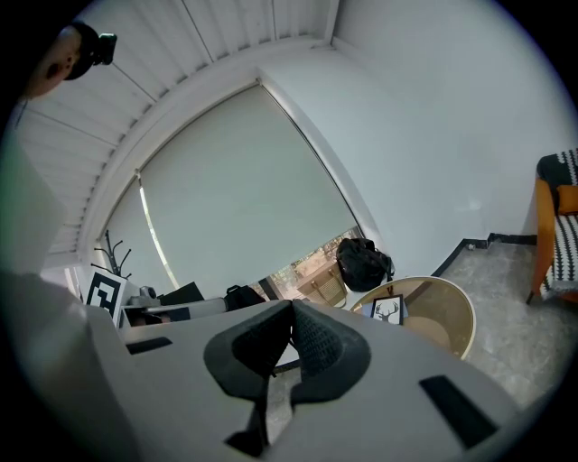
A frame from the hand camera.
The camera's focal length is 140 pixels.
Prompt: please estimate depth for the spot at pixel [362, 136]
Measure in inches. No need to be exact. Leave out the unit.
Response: 33

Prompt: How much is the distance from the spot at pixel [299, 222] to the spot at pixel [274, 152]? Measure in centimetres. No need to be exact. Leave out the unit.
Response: 65

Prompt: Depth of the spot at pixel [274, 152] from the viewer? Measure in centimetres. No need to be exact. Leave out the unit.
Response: 108

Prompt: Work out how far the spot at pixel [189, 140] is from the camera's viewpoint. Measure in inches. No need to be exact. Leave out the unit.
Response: 43

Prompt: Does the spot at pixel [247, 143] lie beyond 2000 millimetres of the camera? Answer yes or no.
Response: No

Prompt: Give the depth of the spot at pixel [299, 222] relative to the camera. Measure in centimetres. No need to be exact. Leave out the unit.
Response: 108

